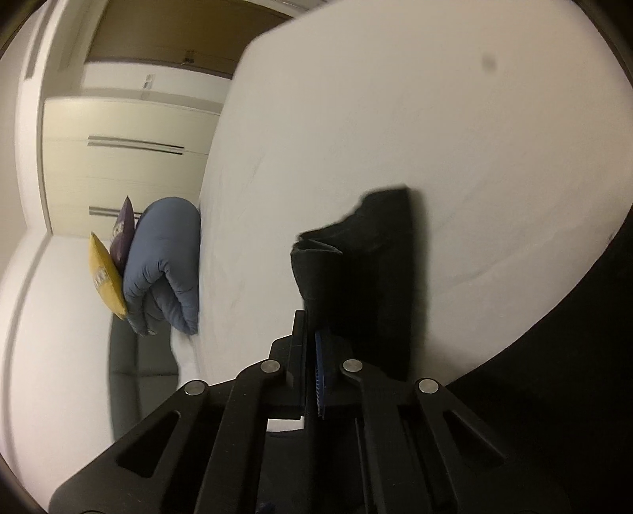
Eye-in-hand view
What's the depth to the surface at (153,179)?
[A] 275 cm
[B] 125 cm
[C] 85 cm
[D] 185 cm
D
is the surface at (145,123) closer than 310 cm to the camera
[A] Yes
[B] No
A
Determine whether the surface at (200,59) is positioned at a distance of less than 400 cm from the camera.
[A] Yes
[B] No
A
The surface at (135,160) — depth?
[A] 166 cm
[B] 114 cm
A
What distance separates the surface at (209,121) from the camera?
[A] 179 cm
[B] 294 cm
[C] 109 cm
A
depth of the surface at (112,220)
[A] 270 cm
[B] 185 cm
B
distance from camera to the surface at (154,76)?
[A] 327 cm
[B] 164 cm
B
